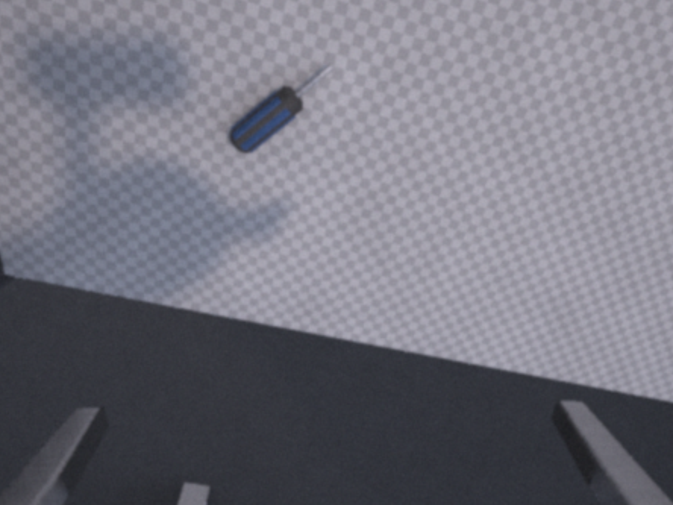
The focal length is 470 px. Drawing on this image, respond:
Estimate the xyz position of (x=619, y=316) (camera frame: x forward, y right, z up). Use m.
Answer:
(0.434, 0.265, -0.059)

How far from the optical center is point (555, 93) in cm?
34.0

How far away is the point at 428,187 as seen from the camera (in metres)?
0.372

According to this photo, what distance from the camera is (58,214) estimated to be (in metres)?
0.377

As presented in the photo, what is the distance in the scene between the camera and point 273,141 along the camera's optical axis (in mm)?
353

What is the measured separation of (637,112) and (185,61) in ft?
1.095

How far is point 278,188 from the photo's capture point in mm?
370

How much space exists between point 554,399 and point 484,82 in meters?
1.356

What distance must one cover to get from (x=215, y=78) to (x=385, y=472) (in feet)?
4.986

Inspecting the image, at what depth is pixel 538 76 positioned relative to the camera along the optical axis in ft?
1.097

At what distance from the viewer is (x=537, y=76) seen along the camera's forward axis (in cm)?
33.4

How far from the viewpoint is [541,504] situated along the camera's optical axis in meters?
1.661

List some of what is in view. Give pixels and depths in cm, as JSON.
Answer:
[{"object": "screwdriver", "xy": [270, 116], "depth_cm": 32.4}]

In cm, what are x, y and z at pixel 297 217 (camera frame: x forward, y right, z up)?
(38.2, -3.1, 2.9)
